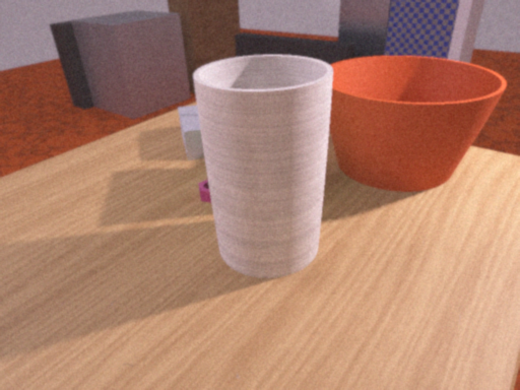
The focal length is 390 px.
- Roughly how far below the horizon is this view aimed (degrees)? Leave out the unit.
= 32
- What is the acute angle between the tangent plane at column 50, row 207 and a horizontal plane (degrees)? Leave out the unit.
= 0
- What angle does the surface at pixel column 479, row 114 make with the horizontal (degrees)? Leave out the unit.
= 76
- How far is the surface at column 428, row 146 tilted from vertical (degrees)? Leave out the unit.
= 15
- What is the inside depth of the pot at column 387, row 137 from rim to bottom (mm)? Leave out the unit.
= 97
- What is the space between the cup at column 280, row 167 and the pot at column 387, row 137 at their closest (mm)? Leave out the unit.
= 69
